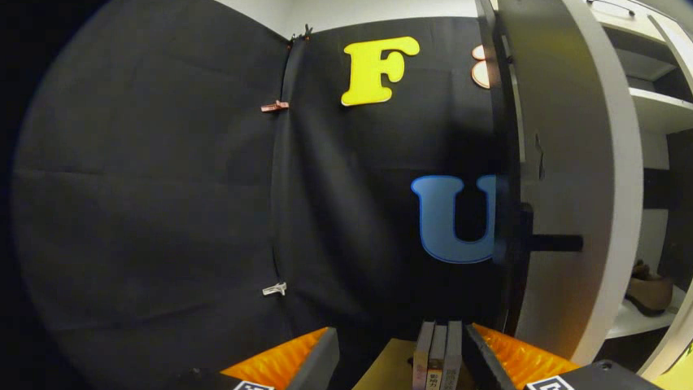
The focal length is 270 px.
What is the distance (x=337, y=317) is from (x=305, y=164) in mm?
663

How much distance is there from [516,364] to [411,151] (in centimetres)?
83.2

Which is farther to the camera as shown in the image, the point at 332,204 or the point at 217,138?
the point at 332,204

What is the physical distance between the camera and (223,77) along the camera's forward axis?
2.325 feet

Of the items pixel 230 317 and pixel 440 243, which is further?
pixel 440 243

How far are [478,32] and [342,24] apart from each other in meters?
0.60

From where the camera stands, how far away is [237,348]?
0.65m

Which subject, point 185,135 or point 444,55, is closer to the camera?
point 185,135

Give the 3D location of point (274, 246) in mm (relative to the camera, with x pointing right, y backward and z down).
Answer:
(-260, -882, 200)

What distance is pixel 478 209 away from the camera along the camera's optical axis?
773mm

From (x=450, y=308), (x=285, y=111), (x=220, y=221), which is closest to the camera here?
(x=220, y=221)

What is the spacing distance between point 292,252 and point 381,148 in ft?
1.71

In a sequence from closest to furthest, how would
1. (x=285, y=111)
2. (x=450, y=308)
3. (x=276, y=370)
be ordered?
(x=276, y=370) → (x=450, y=308) → (x=285, y=111)

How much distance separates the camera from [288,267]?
894 millimetres

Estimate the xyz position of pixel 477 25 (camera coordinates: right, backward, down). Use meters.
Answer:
(0.484, -0.759, -0.818)

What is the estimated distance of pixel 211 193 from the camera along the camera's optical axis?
27.03 inches

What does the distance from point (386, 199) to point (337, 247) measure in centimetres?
26.3

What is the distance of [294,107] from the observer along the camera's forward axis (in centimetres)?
94.5

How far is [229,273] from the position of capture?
27.73 inches

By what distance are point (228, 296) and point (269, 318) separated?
0.20 metres

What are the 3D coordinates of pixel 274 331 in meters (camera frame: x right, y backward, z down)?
(-0.285, -0.796, 0.544)

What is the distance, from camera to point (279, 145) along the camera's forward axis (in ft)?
3.02

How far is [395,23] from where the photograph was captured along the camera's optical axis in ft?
2.85
